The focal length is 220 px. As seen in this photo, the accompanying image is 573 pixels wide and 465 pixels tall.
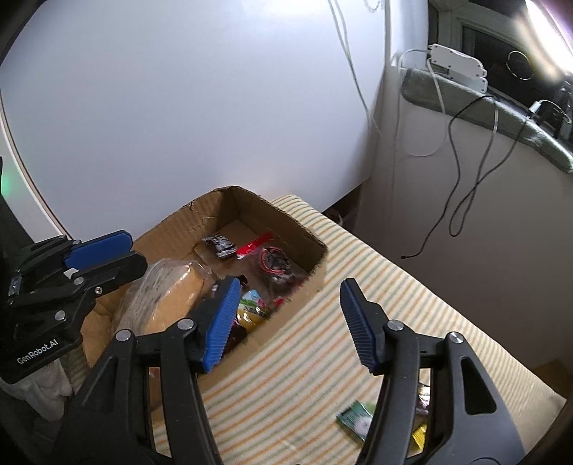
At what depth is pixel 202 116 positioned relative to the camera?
21.4cm

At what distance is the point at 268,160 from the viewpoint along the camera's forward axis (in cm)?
31.8

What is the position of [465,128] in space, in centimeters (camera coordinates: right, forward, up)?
(35.3, 29.8, 19.4)

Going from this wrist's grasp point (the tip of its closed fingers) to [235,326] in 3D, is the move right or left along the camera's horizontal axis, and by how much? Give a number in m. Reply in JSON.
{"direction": "left", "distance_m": 0.047}

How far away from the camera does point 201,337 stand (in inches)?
2.69

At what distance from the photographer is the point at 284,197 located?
346 millimetres

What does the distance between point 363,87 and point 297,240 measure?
351 millimetres

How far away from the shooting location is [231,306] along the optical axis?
96 millimetres

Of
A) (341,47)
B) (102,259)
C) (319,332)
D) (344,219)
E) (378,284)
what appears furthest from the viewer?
(344,219)

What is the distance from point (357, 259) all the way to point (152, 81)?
30.1 centimetres

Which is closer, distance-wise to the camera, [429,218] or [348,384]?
[348,384]

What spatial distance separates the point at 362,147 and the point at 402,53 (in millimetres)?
277

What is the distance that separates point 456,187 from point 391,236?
26.9cm

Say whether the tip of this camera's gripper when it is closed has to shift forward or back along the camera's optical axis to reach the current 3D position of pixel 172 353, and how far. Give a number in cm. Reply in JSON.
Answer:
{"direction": "back", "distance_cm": 7.3}

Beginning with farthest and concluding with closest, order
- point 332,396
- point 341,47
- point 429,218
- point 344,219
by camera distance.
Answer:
point 344,219
point 429,218
point 341,47
point 332,396

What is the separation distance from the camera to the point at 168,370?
0.049 meters

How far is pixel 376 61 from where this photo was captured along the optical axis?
13.23 inches

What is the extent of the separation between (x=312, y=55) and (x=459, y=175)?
1.251ft

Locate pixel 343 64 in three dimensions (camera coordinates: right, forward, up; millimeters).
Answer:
(96, 295, 279)

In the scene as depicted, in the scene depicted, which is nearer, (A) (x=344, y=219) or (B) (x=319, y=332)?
(B) (x=319, y=332)

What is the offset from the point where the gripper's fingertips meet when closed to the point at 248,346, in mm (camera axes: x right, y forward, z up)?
(-31, 22, -56)

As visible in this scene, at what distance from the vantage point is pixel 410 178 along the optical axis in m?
0.478

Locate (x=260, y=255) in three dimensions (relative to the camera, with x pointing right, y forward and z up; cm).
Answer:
(-2.8, 22.3, -2.9)

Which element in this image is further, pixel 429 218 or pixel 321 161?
pixel 429 218

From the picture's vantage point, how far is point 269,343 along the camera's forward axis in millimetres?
196

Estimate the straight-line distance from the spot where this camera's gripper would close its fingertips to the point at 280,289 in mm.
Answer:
83

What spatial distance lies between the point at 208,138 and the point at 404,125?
42.2 cm
